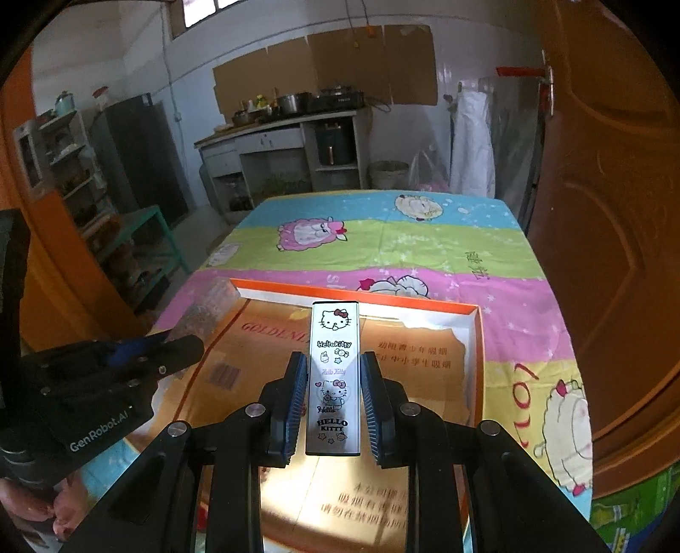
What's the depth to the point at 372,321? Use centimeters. 26.5 cm
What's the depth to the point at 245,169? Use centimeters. 165.4 cm
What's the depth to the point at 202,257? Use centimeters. 170.2 cm
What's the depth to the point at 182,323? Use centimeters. 15.7 cm
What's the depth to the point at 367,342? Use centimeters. 24.7 cm
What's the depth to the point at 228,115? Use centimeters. 178.4 cm
